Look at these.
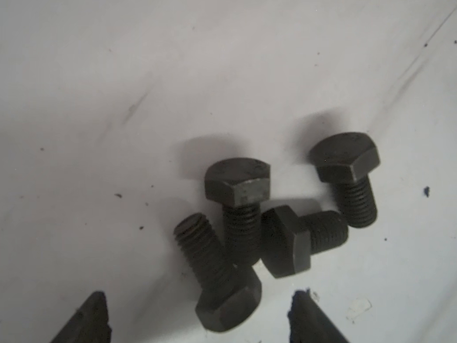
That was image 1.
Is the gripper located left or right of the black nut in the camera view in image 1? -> Left.
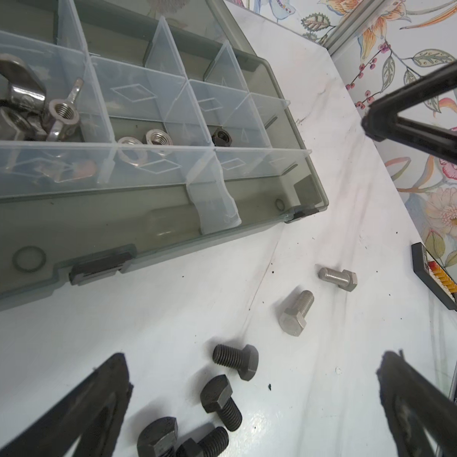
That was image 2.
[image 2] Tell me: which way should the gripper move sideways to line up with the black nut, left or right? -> Left.
